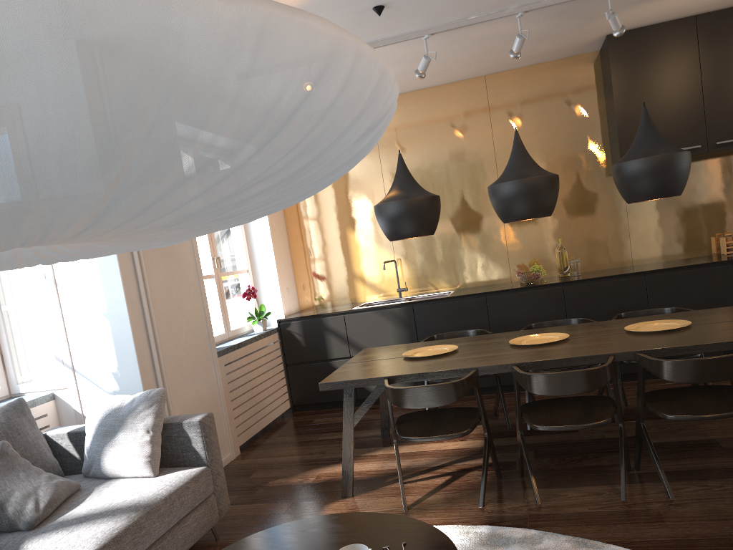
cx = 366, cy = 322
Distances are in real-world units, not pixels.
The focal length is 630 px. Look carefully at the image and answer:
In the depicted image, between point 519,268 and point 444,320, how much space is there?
1.02 m

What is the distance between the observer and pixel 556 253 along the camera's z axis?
583 cm

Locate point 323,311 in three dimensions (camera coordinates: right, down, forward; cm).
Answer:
(-40, -11, 595)

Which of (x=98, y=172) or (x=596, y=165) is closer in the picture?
(x=98, y=172)

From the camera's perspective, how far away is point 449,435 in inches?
127

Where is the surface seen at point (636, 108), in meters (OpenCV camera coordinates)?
(2.16, -1.72, 5.08)

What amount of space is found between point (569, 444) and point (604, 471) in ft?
1.67

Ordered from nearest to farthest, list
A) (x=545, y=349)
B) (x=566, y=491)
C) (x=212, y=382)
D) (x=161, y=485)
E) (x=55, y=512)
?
(x=55, y=512), (x=161, y=485), (x=566, y=491), (x=545, y=349), (x=212, y=382)

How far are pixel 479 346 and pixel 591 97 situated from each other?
117 inches

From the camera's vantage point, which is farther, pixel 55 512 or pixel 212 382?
pixel 212 382

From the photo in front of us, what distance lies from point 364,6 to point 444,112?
2.28 m

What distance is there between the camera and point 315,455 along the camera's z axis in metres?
4.51

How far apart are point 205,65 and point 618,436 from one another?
3863 millimetres

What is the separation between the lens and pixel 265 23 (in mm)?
657

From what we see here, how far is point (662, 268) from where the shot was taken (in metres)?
5.02

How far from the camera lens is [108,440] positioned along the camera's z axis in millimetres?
3203

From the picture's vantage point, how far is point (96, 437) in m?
3.22

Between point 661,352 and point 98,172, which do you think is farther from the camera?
point 661,352

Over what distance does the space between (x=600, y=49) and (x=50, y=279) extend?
15.5 feet

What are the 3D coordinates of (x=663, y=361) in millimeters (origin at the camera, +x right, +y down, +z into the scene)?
(1367, 178, 2916)

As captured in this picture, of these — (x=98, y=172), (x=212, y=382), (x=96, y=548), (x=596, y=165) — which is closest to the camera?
(x=98, y=172)

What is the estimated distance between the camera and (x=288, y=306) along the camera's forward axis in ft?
20.3

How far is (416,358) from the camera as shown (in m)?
3.90
